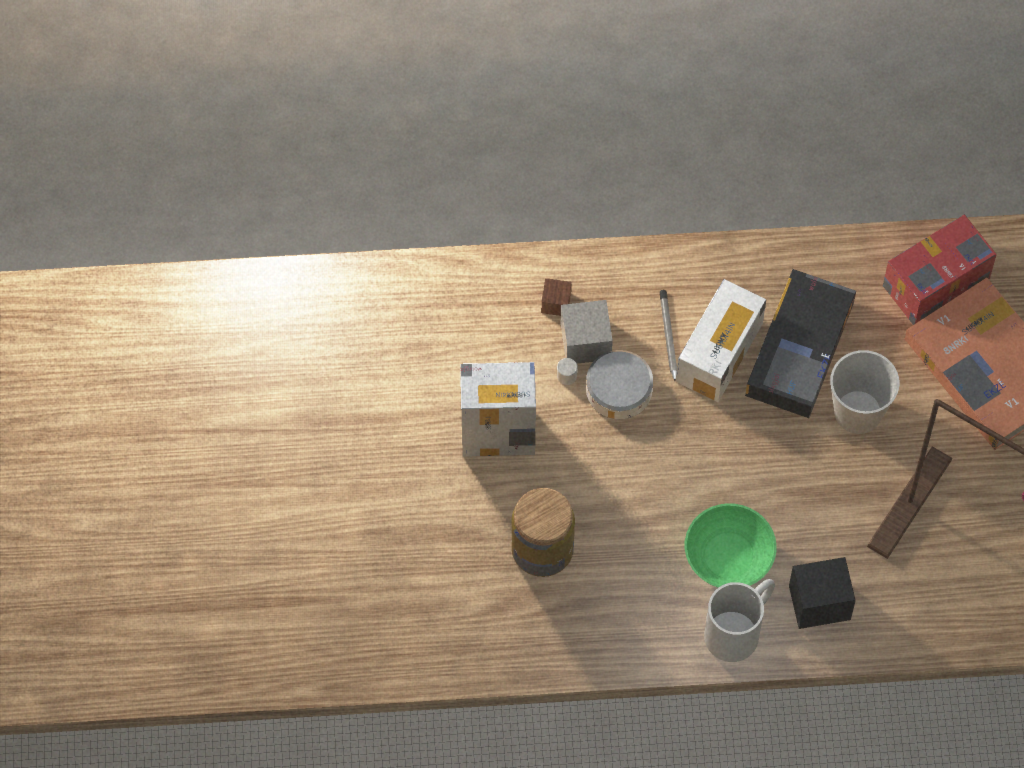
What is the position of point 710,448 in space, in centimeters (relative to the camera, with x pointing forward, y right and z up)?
(461.1, 25.2, -8.2)

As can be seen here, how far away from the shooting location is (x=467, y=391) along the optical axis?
14.688ft

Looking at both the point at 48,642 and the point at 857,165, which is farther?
the point at 857,165

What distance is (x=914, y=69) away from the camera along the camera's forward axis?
489.4cm

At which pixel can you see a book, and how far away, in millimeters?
(977,357), 4630 millimeters

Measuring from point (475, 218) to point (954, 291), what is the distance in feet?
2.762

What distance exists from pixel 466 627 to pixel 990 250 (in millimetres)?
829

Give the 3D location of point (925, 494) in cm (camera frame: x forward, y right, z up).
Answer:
(457.3, 52.1, -13.9)

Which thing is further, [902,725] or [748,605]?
[902,725]

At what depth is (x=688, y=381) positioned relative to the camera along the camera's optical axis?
15.181ft

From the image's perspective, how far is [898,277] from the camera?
182.48 inches

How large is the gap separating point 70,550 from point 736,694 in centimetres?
111.8

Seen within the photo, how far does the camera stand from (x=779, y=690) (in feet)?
17.089

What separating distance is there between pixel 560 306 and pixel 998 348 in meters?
0.562

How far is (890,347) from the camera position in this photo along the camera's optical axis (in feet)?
15.318

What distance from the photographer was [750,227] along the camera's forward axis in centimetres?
530.2

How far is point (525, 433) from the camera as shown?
4543mm

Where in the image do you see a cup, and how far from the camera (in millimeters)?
[863,390], 4636 millimeters

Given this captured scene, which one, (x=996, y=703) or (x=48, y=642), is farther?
(x=996, y=703)
